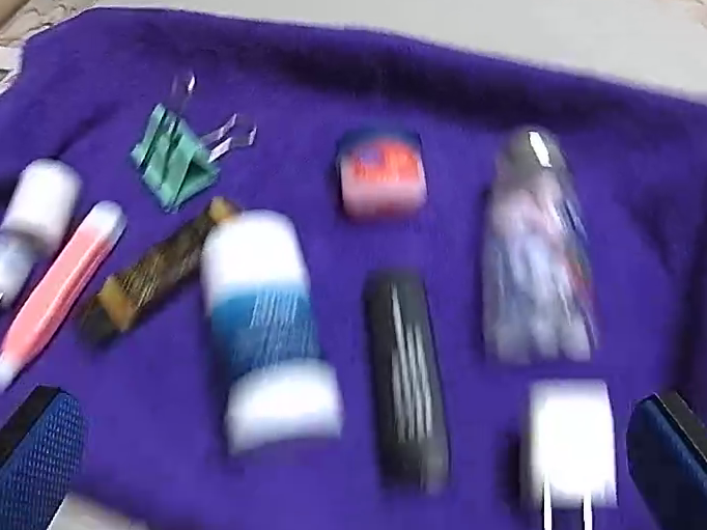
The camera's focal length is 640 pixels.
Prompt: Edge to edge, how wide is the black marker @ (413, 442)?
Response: Approximately 2.1 centimetres.

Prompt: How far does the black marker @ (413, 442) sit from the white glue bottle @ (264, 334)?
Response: Approximately 5.8 centimetres.

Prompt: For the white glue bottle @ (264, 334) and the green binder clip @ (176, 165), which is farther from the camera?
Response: The green binder clip.

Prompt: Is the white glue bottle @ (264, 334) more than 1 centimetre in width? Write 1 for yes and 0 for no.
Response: 1

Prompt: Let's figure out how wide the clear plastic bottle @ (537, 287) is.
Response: Approximately 3.8 centimetres.

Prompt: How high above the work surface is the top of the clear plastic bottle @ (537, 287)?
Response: Approximately 3.7 centimetres.

